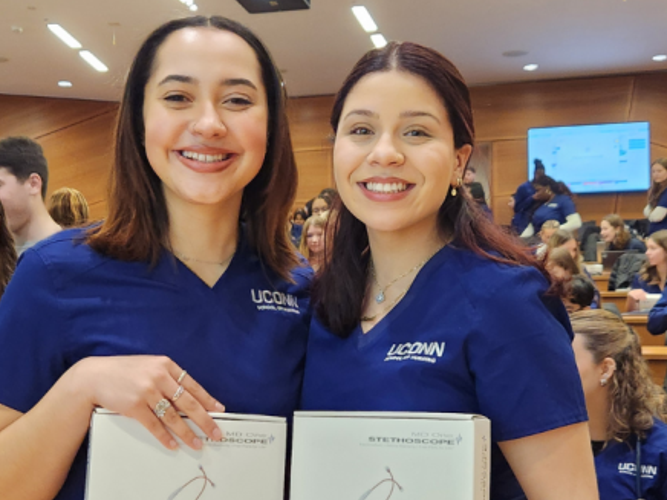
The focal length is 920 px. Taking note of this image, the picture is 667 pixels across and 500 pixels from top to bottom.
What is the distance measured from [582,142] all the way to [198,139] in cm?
1305

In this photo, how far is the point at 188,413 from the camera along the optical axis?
942mm

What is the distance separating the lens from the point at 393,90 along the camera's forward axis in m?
1.14

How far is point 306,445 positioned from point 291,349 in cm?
18

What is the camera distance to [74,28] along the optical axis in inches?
392

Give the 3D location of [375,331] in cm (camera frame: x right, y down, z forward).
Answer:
(5, 10, 111)

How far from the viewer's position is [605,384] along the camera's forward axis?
96.1 inches

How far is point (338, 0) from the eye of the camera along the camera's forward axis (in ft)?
30.7

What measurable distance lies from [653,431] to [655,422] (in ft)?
0.10

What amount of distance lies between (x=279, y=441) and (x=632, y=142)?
13.1 meters

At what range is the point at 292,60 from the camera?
11690 mm

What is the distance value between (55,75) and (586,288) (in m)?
9.01

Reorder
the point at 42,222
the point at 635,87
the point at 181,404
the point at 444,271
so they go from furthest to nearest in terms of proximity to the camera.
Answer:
the point at 635,87 > the point at 42,222 > the point at 444,271 > the point at 181,404

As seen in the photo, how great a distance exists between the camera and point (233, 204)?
1.19 m

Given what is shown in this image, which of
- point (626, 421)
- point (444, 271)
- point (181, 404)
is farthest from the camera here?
point (626, 421)

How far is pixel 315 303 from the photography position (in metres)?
1.18

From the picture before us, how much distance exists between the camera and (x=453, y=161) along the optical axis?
3.85ft

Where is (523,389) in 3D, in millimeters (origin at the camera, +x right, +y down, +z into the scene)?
(211, 156, 1023)

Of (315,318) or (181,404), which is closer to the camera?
(181,404)

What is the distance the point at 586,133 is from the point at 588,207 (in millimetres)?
1072

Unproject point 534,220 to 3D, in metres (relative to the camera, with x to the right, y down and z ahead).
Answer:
(2.23, -0.31, 10.38)

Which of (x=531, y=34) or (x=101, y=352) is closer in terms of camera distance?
(x=101, y=352)

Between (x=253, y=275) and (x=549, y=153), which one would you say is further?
(x=549, y=153)
